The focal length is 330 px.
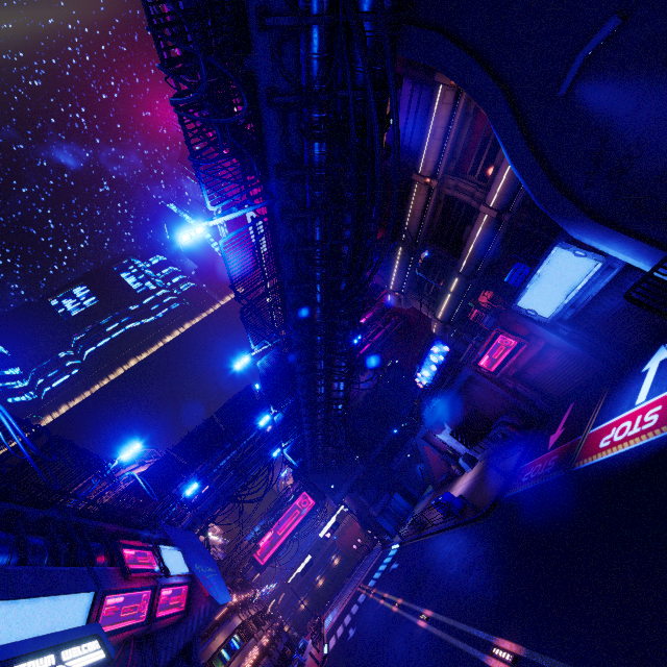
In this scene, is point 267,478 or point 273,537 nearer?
point 267,478

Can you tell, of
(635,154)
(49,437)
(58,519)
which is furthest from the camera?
(58,519)

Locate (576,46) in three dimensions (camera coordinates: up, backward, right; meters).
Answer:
(6.71, -7.80, 5.69)

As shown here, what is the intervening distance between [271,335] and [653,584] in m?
14.1

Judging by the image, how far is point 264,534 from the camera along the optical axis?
180 feet

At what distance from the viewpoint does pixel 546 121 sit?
901cm

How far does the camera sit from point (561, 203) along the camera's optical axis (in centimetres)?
966

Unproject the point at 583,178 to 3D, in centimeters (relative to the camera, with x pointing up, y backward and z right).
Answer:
(428, -922, 690)

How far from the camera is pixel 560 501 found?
10.6 m

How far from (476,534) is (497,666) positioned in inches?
317

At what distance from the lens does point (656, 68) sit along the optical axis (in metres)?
7.20

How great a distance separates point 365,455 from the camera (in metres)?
44.7

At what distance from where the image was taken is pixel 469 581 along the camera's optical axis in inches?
496

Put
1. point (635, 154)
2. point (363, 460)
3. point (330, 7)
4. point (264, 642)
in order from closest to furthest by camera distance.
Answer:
point (330, 7), point (635, 154), point (264, 642), point (363, 460)

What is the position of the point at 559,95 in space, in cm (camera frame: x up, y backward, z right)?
(499, -699, 473)

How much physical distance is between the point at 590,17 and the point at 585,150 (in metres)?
2.78

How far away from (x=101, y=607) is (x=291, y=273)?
13721 mm

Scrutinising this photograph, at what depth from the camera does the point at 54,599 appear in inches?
374

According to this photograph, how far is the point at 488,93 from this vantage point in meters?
9.25

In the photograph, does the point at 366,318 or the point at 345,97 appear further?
the point at 366,318

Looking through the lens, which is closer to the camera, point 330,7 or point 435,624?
point 330,7

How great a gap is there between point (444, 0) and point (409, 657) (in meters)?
21.7

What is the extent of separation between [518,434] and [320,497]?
29891mm
